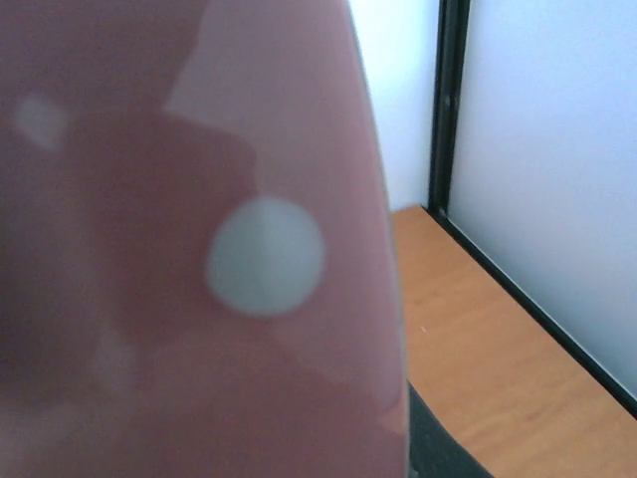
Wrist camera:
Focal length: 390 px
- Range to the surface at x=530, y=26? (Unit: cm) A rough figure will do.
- 43 centimeters
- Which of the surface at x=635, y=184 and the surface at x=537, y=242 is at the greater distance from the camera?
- the surface at x=537, y=242
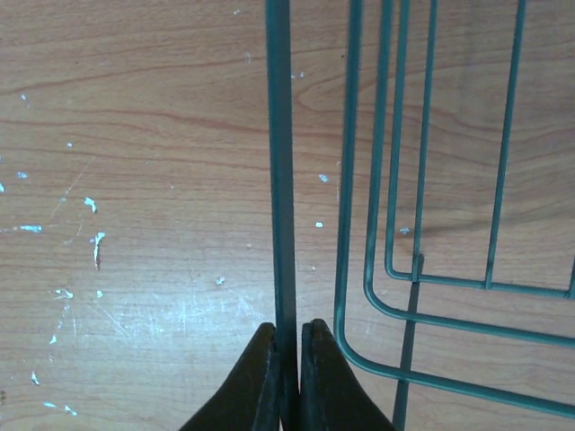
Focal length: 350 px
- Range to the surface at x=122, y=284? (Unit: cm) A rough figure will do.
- 18 centimeters
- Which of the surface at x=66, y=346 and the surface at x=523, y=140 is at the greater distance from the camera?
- the surface at x=66, y=346
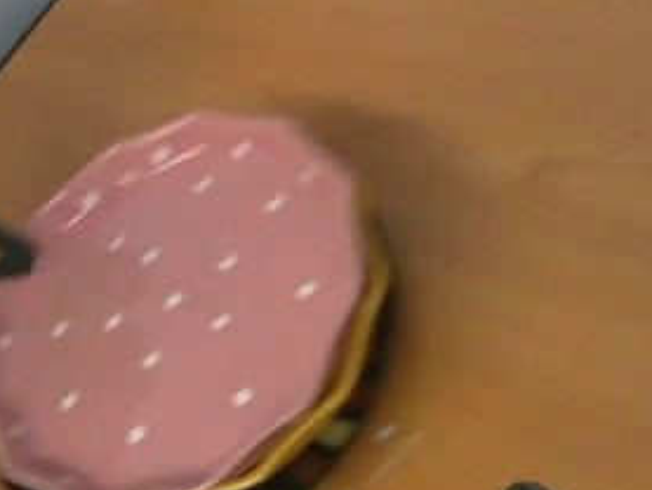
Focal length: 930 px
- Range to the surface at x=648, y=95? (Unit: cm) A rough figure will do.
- 46 centimeters
